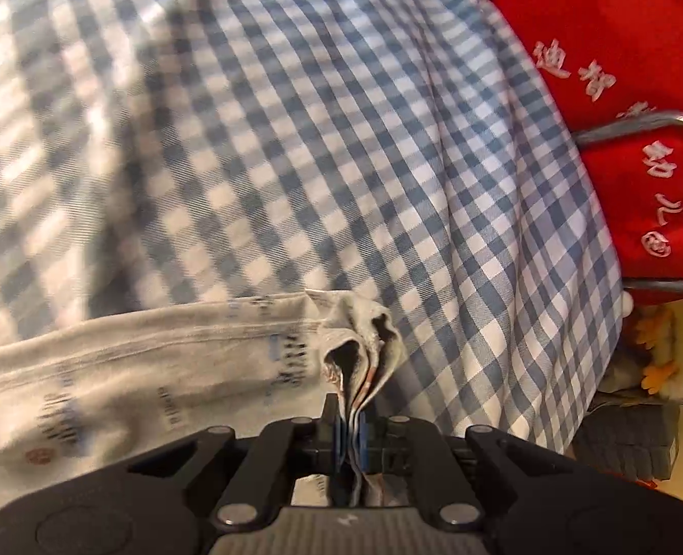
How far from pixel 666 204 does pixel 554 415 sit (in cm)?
28.8

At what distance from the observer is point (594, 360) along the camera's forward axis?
0.39 m

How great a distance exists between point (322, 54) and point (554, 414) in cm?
39.1

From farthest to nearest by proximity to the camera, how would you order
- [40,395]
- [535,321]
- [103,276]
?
1. [535,321]
2. [103,276]
3. [40,395]

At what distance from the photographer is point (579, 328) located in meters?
0.37

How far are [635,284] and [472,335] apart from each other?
0.39 meters

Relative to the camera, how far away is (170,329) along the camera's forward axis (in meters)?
0.16

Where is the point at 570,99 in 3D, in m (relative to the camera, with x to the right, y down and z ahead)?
(0.273, -0.222, 0.360)

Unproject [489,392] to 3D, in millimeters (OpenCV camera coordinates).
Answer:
(114, 87, 266)

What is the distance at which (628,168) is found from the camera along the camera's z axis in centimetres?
34.6

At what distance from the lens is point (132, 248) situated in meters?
0.17

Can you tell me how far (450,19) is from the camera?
0.33m

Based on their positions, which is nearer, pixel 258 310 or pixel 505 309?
pixel 258 310

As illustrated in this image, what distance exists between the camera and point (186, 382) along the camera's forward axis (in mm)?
156

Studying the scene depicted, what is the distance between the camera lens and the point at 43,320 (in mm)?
147

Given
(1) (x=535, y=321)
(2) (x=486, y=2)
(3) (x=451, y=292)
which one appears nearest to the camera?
(3) (x=451, y=292)

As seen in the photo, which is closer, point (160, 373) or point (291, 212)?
point (160, 373)

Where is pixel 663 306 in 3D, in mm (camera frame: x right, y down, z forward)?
(742, 45, 637)

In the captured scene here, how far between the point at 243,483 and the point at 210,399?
0.345 ft

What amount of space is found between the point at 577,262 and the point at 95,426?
438 mm

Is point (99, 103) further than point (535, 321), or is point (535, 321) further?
point (535, 321)

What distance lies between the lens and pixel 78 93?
0.17m

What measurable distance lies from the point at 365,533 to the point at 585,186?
1.541ft
